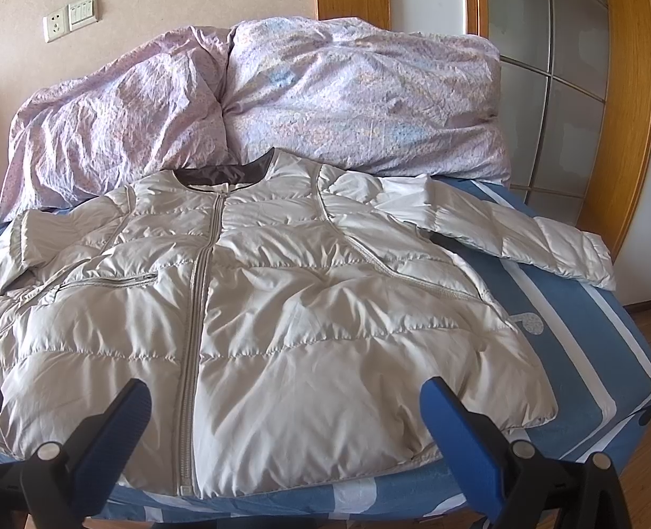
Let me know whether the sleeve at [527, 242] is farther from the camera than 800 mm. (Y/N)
N
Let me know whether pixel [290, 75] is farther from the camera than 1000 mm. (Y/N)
N
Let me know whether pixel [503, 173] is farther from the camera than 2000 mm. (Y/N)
N
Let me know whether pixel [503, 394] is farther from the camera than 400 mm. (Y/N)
N
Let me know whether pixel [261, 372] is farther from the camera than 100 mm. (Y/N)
Y
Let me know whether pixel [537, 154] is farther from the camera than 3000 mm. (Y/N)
N
